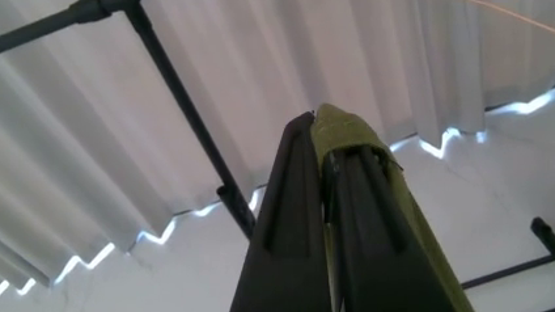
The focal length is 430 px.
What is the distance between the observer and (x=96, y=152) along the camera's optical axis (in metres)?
1.527

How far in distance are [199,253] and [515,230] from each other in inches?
43.78

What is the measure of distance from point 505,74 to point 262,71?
89.9 centimetres

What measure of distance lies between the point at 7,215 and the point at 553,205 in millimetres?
1920

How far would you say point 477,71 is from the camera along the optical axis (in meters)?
1.427

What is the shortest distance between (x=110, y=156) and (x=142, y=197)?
0.227 m

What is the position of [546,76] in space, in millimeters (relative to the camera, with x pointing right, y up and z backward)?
(1013, 299, -1565)

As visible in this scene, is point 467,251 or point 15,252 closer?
point 467,251

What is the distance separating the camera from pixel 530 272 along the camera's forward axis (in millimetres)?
1212

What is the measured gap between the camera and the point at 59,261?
182.2cm

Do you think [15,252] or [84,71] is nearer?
[84,71]

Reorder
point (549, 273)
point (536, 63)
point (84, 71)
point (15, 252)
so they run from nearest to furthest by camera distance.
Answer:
point (549, 273) → point (84, 71) → point (536, 63) → point (15, 252)

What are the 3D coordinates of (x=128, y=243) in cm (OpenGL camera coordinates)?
(-62.2, -36.5, -181.0)

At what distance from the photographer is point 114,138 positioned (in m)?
1.558

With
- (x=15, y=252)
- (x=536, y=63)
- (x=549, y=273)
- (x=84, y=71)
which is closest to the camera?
(x=549, y=273)

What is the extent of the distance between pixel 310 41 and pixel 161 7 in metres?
0.480

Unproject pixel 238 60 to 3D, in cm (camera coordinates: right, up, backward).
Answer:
(-12.5, 31.5, -139.2)

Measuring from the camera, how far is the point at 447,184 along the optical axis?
1.518 metres

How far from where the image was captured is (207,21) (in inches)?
50.85

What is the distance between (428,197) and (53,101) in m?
1.309

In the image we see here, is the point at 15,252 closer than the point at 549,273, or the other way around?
the point at 549,273

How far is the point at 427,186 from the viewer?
153.7 cm

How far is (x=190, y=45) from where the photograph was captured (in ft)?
4.407
